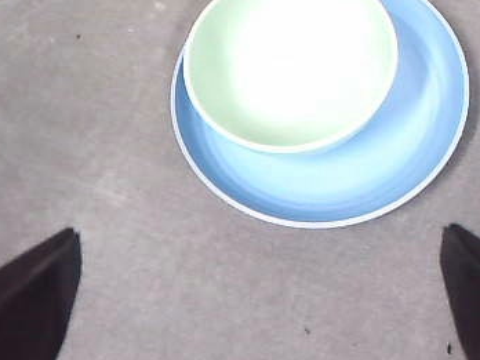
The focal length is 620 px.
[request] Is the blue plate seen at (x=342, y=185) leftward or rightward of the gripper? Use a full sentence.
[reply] From the hand's current position, the blue plate seen at (x=342, y=185) is to the right.
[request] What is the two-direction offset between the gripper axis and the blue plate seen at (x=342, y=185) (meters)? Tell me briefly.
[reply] Move 0.053 meters to the right and 0.129 meters down.
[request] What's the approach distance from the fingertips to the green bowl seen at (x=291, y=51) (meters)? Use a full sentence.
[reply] The axial distance from the jaws to the green bowl seen at (x=291, y=51) is 0.338 meters.
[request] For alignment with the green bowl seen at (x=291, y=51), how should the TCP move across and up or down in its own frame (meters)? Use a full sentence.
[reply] Move the gripper 0.023 meters to the right and 0.063 meters down.
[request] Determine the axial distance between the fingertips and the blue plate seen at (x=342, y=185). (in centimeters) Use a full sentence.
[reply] The remaining forward travel before the fingers are even with the blue plate seen at (x=342, y=185) is 25.5 centimeters.
